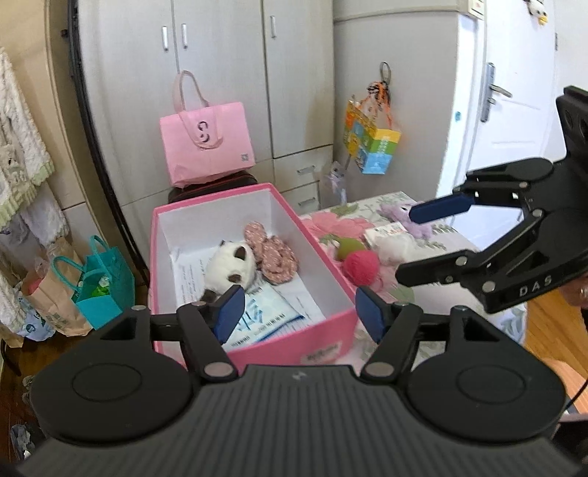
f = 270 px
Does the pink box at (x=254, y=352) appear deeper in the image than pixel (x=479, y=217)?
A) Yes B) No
B
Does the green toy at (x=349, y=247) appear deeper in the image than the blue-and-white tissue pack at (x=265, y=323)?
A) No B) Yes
B
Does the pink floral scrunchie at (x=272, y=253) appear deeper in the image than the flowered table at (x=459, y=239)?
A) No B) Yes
A
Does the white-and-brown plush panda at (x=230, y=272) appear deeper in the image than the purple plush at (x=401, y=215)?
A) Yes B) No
B
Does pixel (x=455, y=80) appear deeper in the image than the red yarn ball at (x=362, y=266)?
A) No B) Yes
B
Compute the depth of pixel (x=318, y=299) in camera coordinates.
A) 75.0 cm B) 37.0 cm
B
